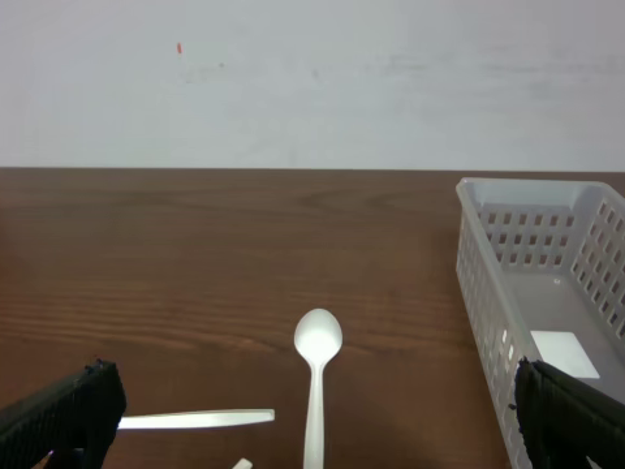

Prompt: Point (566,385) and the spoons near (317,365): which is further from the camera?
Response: the spoons near (317,365)

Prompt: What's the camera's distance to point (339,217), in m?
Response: about 0.499m

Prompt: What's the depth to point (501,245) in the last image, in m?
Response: about 0.388m

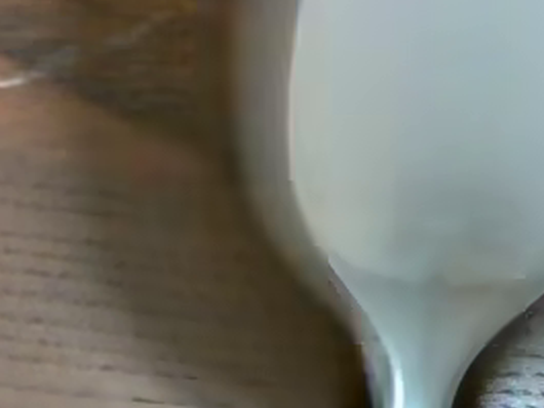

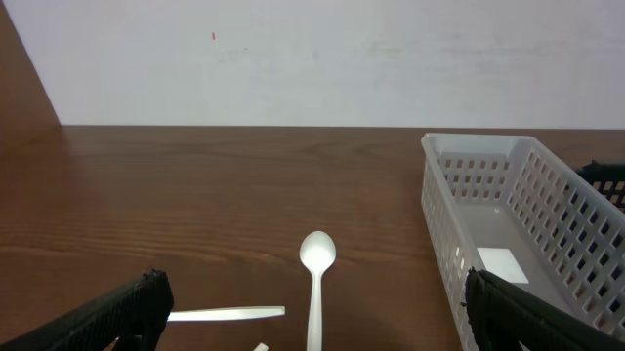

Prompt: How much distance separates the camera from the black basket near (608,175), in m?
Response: about 0.310m

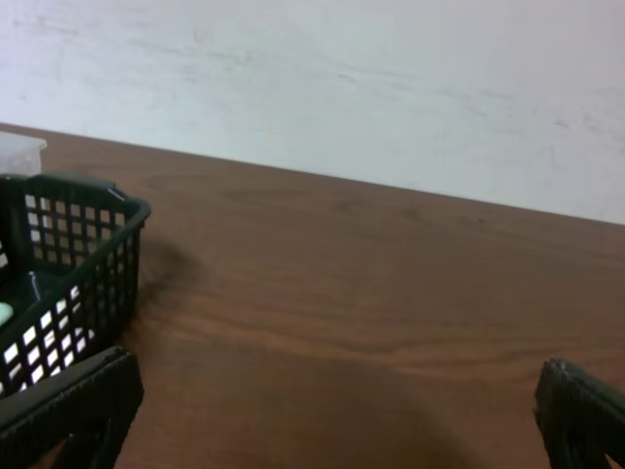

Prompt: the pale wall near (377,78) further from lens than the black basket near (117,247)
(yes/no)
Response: yes

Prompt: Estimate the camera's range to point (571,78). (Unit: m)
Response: about 0.522m

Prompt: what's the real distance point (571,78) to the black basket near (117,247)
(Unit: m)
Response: about 0.561m

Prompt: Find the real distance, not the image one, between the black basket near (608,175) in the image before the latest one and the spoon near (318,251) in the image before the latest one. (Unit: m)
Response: about 0.297m

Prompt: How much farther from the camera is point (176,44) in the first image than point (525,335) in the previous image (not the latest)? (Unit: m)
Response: 0.458m

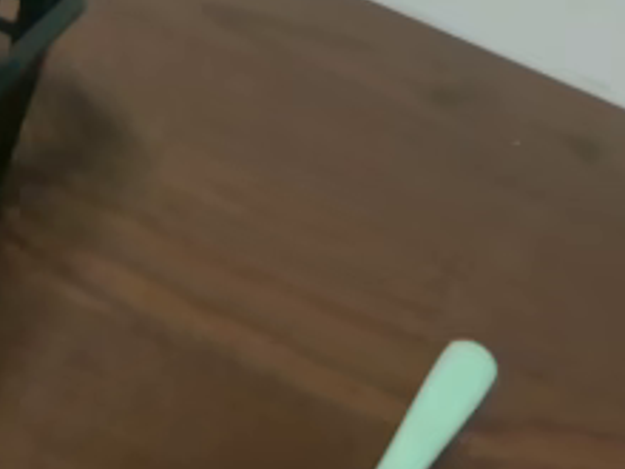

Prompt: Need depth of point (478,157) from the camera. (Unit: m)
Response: about 0.497m

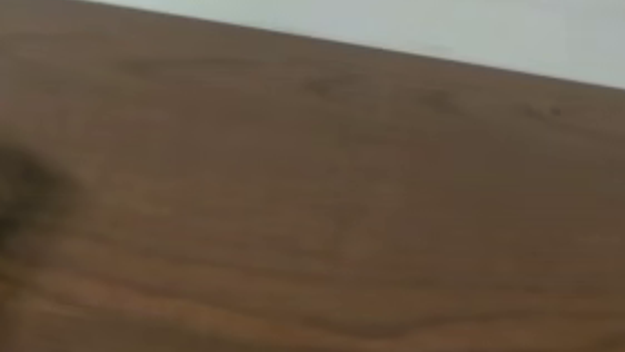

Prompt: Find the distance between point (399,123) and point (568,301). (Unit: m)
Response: about 0.183m

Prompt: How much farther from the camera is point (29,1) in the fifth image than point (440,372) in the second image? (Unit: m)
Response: 0.231m

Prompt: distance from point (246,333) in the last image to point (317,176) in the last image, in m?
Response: about 0.138m

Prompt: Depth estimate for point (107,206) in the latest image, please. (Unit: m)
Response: about 0.390m

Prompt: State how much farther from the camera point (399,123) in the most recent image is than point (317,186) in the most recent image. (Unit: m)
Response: about 0.080m

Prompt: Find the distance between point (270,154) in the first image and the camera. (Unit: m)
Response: about 0.601m

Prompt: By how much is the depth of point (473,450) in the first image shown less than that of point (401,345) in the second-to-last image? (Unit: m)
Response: 0.115m

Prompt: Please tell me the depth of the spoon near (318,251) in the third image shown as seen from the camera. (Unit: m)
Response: about 0.319m

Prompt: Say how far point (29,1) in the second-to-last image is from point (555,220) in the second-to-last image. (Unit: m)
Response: about 0.284m

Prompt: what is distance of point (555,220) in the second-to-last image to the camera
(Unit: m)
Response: about 0.475m

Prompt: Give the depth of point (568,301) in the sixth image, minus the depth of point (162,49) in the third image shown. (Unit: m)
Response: -0.162m

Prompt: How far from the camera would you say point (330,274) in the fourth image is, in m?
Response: about 0.417m

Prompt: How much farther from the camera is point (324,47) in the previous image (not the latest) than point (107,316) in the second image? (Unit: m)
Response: 0.444m

